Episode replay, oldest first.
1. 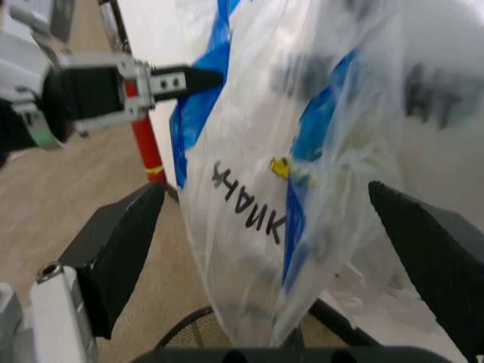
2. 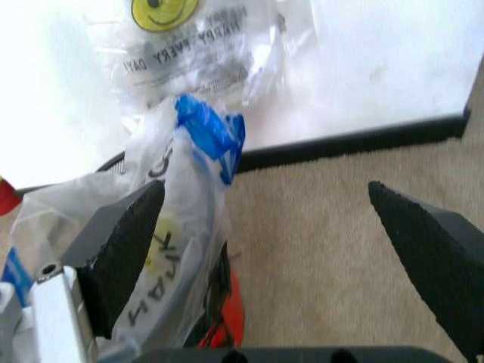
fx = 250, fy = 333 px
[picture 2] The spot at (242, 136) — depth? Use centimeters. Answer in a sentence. The photo places the spot at (242, 136) at a depth of 34.8 cm.
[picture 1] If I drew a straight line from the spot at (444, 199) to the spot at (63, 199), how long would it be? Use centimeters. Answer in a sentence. A straight line from the spot at (444, 199) to the spot at (63, 199) would be 143.9 cm long.
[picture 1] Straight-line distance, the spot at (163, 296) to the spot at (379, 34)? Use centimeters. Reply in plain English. Straight-line distance, the spot at (163, 296) to the spot at (379, 34): 69.9 cm.
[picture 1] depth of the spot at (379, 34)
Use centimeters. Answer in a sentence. The camera depth at the spot at (379, 34) is 27.3 cm.
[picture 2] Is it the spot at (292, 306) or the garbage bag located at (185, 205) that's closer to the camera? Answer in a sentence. The spot at (292, 306) and the garbage bag located at (185, 205) differ in depth, and the closer of them is the garbage bag located at (185, 205).
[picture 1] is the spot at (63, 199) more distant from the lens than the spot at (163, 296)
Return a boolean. true
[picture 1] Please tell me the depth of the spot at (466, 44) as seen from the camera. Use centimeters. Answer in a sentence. Seen from the camera, the spot at (466, 44) lies at a depth of 22.3 cm.
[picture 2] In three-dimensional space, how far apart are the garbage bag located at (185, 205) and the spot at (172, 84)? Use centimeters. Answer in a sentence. A straight line from the garbage bag located at (185, 205) to the spot at (172, 84) would be 23.9 cm long.
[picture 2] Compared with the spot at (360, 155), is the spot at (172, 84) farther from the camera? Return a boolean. false
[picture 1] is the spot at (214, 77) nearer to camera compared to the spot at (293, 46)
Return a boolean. true
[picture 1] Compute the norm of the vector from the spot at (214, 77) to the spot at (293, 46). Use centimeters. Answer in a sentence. In the real scene, the spot at (214, 77) and the spot at (293, 46) are separated by 16.3 cm, point to point.
